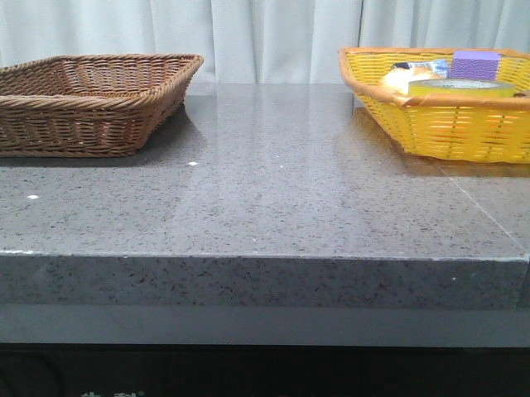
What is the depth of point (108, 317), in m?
0.295
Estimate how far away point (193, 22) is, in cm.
79.5
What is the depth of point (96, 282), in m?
0.261
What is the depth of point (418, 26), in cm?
82.5
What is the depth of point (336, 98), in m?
0.840
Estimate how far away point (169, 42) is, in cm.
80.4
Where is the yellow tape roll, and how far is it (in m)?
(439, 85), 0.510 m
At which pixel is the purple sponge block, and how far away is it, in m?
(463, 64), 0.592 m
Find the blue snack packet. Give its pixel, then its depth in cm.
(439, 68), 63.3 cm
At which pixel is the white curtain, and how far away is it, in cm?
(237, 41), 79.9 cm
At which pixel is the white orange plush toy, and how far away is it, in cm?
(397, 79), 58.3 cm
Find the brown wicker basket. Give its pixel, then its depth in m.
(60, 105), 0.352 m
